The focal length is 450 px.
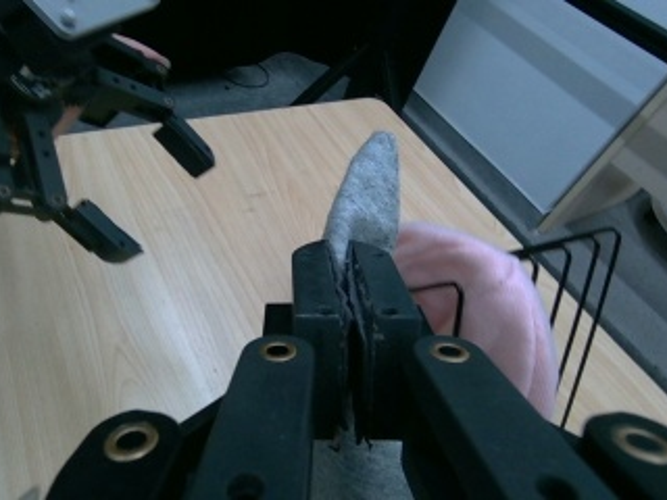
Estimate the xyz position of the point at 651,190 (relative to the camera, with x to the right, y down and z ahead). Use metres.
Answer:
(0.868, -0.163, 1.304)

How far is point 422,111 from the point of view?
70.47 inches

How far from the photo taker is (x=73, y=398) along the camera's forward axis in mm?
322

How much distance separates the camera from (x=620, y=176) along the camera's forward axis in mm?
1534

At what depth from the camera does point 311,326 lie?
0.078m

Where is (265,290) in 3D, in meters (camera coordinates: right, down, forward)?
(-0.065, 0.039, 0.430)

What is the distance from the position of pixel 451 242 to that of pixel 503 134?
145.6 cm

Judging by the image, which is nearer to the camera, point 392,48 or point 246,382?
point 246,382

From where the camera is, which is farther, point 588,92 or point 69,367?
point 588,92

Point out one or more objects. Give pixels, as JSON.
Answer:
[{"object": "grey fabric", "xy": [365, 192]}]

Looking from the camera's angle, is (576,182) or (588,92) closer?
(588,92)

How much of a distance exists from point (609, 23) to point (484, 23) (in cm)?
60.6

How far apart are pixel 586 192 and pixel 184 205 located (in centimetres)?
139.6

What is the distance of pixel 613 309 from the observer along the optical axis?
1.427 meters

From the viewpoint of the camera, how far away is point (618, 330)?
1.372 m

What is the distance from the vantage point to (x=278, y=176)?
1.764ft

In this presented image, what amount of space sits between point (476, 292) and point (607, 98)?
51.96 inches

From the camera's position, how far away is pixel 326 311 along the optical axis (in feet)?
0.265
